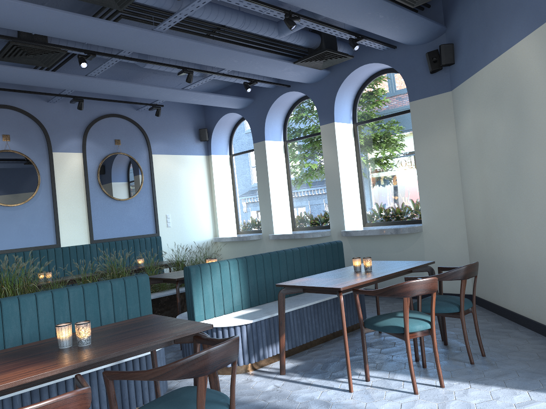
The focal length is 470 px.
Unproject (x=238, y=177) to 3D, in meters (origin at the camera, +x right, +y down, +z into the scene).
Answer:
(-0.72, -0.57, 9.83)

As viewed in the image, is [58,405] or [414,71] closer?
[58,405]

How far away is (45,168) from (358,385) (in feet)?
20.1

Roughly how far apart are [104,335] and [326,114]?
5559mm

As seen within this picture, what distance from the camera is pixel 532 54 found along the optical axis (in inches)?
160

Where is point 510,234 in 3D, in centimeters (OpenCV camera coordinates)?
(241, 30, 479)

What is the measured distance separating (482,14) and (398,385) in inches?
151

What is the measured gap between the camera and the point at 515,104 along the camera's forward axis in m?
4.44

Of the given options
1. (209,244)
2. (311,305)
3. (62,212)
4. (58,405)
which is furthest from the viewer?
(209,244)

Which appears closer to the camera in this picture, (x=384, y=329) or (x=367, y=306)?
(x=384, y=329)

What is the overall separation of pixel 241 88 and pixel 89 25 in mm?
4297

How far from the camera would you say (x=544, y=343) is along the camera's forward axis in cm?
409

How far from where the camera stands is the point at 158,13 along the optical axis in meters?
5.72

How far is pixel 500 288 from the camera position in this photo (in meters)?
5.13

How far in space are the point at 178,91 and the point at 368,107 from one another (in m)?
3.02

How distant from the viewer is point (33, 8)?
14.3ft

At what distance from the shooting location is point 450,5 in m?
5.73

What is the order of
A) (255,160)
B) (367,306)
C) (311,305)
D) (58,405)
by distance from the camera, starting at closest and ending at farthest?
(58,405), (311,305), (367,306), (255,160)

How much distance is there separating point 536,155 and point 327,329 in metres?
2.53

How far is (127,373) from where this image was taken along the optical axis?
2056 millimetres

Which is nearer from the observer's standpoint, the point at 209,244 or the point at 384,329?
the point at 384,329

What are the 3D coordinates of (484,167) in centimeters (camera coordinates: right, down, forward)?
(234, -41, 524)

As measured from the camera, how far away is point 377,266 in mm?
4509
